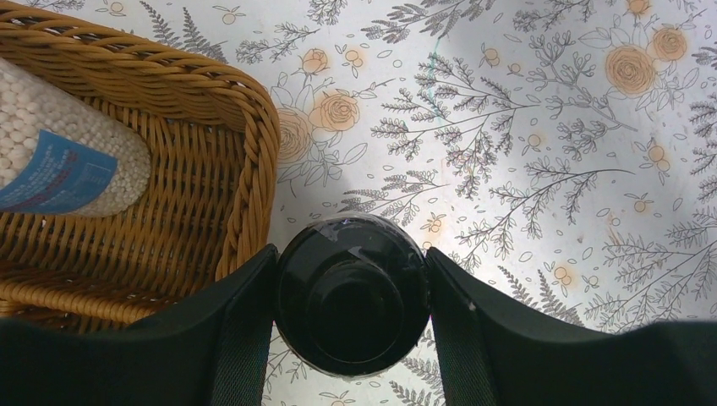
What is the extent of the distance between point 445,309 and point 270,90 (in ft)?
0.626

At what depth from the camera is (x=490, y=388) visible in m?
0.078

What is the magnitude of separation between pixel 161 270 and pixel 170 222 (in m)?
0.029

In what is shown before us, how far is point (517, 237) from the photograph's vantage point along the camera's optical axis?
247mm

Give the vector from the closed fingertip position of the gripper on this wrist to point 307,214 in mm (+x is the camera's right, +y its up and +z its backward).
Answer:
(-32, 14, -87)

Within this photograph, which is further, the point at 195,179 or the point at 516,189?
the point at 516,189

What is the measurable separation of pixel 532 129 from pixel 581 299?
4.79 inches

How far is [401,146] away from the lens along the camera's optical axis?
24.7 cm

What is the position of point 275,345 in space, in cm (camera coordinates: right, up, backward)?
(-5.3, -8.6, -22.6)

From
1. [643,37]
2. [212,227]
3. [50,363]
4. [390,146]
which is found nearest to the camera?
[50,363]

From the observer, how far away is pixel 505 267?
244 mm

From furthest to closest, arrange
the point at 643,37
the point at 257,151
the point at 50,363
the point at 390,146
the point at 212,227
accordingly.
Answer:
the point at 643,37 → the point at 390,146 → the point at 212,227 → the point at 257,151 → the point at 50,363

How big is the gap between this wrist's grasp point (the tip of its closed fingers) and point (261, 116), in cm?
8.3

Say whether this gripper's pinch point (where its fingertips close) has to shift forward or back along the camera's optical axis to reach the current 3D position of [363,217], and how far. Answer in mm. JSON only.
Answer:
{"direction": "back", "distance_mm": 18}

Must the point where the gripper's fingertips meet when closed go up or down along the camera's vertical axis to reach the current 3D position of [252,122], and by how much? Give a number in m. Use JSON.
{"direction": "up", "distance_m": 0.060}

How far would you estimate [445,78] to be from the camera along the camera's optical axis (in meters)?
0.256

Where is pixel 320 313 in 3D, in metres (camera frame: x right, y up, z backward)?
(-0.012, -0.031, -0.107)

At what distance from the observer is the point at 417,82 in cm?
25.4

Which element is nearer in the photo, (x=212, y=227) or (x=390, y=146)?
(x=212, y=227)

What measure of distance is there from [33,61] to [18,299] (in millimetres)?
125

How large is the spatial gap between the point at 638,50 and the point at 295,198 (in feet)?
0.915

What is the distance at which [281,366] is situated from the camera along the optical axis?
224 millimetres

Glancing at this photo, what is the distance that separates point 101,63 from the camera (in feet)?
0.608

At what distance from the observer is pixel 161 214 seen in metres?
0.221

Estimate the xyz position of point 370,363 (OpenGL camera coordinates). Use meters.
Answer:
(0.003, -0.052, -0.120)

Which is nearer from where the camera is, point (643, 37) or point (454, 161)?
point (454, 161)

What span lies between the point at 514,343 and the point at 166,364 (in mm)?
60
